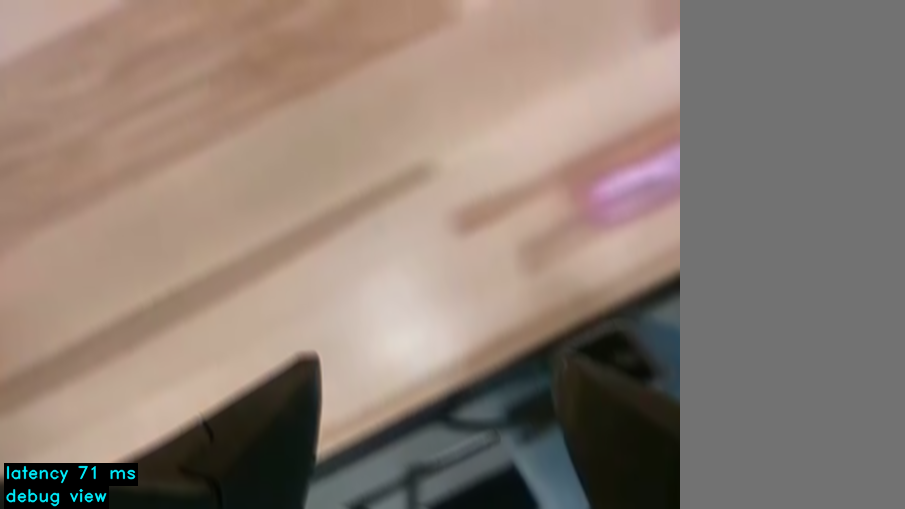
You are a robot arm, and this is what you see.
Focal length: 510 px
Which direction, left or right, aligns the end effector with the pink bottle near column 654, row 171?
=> Right.
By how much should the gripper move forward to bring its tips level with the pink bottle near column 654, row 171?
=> 14.2 cm.
